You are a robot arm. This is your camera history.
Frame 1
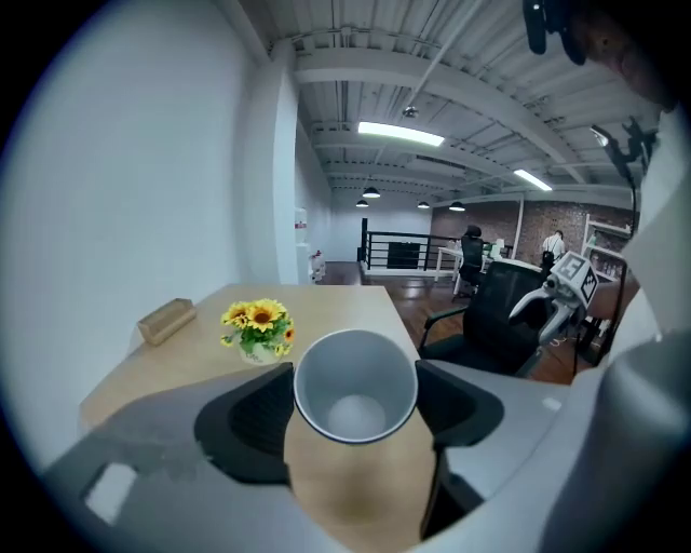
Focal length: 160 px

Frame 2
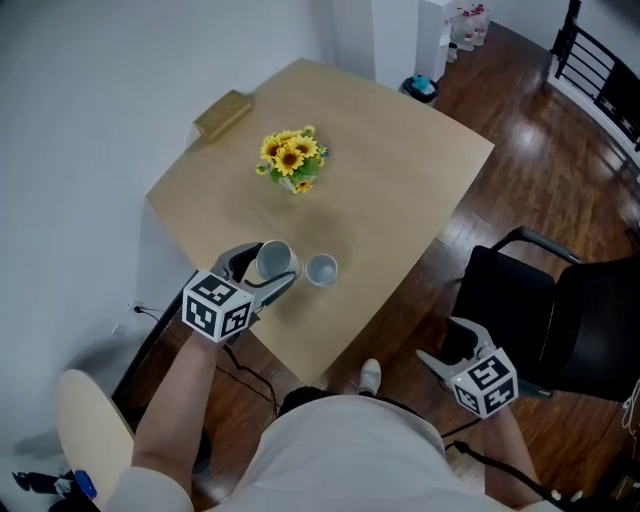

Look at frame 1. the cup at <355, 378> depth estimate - 0.10 m
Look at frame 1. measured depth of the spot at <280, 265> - 1.23 m
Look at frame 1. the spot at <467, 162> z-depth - 2.50 m
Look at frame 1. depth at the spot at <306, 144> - 2.32 m
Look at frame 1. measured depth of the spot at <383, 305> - 0.71 m
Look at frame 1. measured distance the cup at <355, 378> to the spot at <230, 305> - 0.78 m
